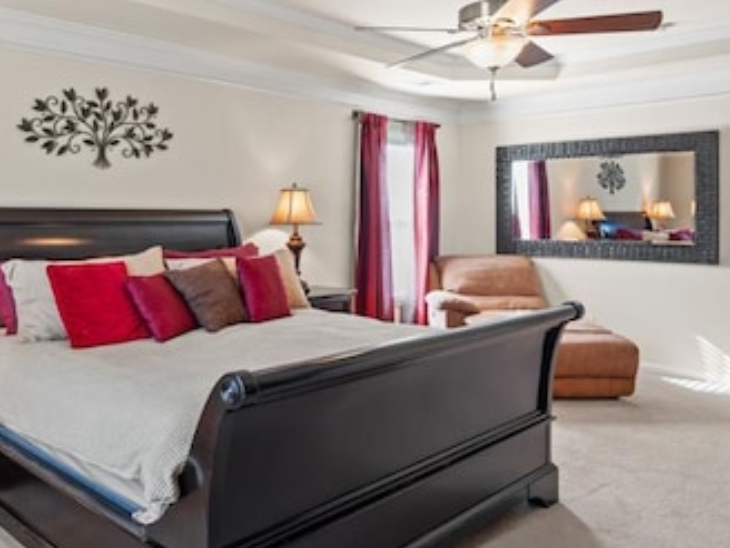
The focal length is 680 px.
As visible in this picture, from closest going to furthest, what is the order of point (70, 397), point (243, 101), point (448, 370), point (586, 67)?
point (70, 397)
point (448, 370)
point (243, 101)
point (586, 67)

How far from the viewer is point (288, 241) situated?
5.21 meters

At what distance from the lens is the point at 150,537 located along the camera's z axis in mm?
2004

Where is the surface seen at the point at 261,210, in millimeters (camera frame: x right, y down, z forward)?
(-811, -492, 5157)

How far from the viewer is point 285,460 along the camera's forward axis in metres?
2.08

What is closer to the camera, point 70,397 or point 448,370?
point 70,397

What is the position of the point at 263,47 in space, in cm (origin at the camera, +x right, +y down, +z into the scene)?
(-69, -152, 443)

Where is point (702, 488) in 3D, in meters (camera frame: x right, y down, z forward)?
(1.58, 1.02, 3.77)

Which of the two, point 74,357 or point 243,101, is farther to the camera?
point 243,101

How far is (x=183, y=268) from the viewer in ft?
11.5

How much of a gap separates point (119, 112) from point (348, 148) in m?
2.33

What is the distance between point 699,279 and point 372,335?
12.4 ft

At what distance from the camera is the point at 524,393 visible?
133 inches

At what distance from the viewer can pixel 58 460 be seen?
2336mm

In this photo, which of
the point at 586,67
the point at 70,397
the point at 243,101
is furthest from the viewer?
the point at 586,67

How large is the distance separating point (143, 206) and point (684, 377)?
4.57 m

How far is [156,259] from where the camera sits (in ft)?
11.8

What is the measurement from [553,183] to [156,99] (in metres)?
3.98

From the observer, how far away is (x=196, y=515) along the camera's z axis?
187cm

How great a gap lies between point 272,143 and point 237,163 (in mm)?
418

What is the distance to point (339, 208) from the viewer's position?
5.87 metres

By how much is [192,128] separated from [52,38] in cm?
116

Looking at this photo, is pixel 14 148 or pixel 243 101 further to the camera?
pixel 243 101
